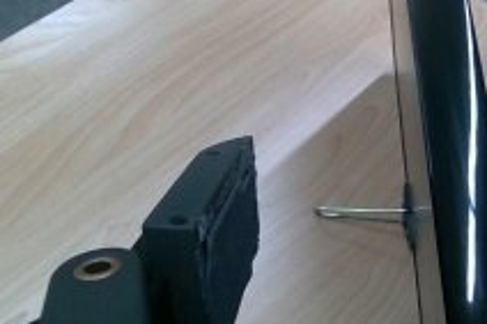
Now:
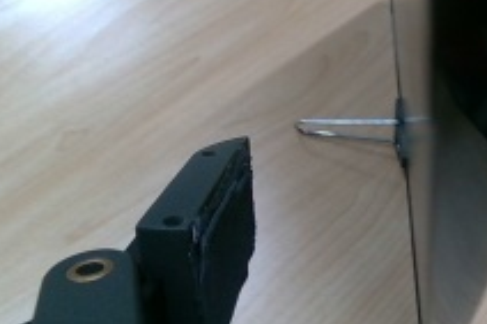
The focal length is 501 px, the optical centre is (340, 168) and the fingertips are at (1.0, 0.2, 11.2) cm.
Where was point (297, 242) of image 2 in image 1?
[321, 321]
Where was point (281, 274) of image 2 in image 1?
out of view
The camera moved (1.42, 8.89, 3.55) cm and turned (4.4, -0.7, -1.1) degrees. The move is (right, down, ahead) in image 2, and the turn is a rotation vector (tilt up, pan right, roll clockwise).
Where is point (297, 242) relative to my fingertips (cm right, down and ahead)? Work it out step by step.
Same point in image 1: (321, 321)
Lens distortion: small
Corrected for the turn = (321, 321) rotated by (-4.4, 0.7, 1.1) degrees = (323, 364)
Parallax in y = 364 − 242 = 122 px
Pixels from centre = 364 − 168 = 196 px
Depth = (focal length × move down − pixels from centre × move ahead) / parallax = (501 × 8.89 − 196 × 3.55) / 122 = (4453.89 − 695.8) / 122 = 3758.09 / 122 = 30.8 cm
Right of the camera = (x − centre x) × depth / focal length = (297 − 340) × 30.8 / 501 = -2.6 cm
Down from the camera = (y − centre y) × depth / focal length = (242 − 168) × 30.8 / 501 = 4.5 cm
Offset = (right, down, depth) − fingertips = (-2.6, 4.5, 30.8) − (1.0, 0.2, 11.2) = (-3.6, 4.3, 19.6) cm
Between the fingers? no
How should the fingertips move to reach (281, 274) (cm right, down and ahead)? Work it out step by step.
Same point in image 1: out of view, so can't triangulate
Depth ≈ 29.7 cm
Right of the camera = (x − centre x) × depth / focal length = (281 − 340) × 29.7 / 501 = -3.5 cm
Down from the camera = (y − centre y) × depth / focal length = (274 − 168) × 29.7 / 501 = 6.3 cm
Offset = (right, down, depth) − fingertips = (-3.5, 6.3, 29.7) − (1.0, 0.2, 11.2) = (-4.5, 6.1, 18.5) cm
Between the fingers? no
